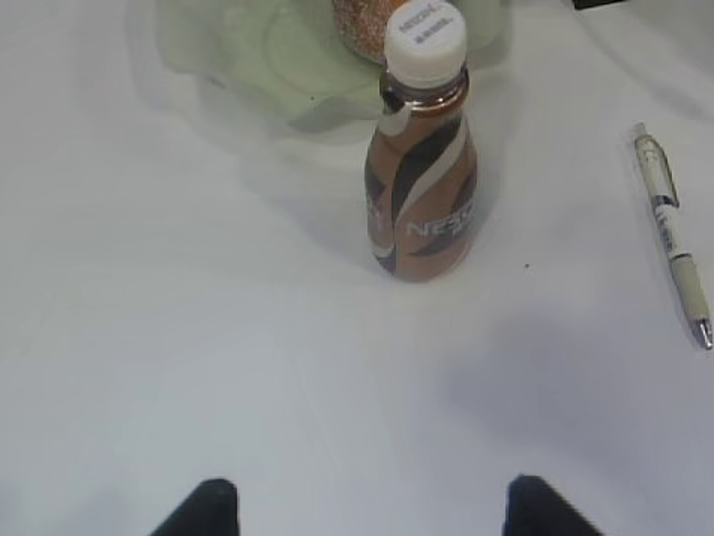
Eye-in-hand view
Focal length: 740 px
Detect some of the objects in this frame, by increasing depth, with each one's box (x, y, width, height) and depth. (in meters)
1. brown coffee bottle: [364, 0, 113, 281]; 0.333 m
2. white pen: [634, 123, 80, 227]; 0.440 m
3. light green plate: [156, 0, 344, 122]; 0.493 m

